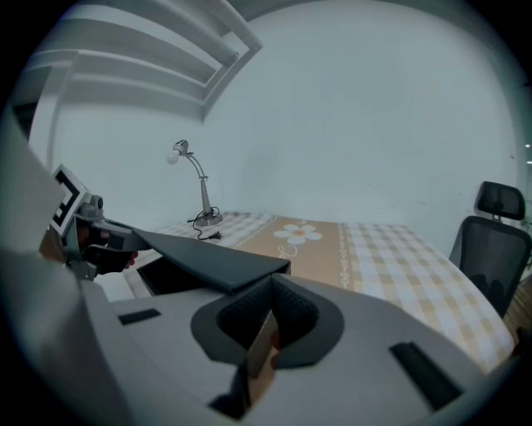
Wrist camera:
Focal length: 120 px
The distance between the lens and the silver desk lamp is 61.9 cm.
